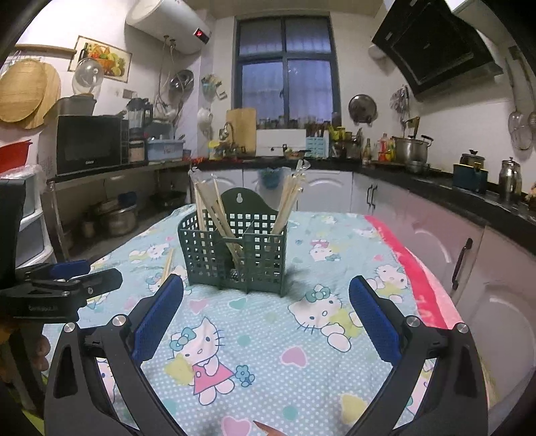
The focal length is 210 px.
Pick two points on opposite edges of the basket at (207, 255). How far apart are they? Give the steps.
Actual span ~ 17.4 cm
Opposite edges: (229, 287), (233, 188)
Apparent span = sqrt((233 - 229)**2 + (287 - 188)**2) = 99 px
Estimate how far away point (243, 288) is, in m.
0.334
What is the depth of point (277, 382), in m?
0.166
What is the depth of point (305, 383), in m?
0.162
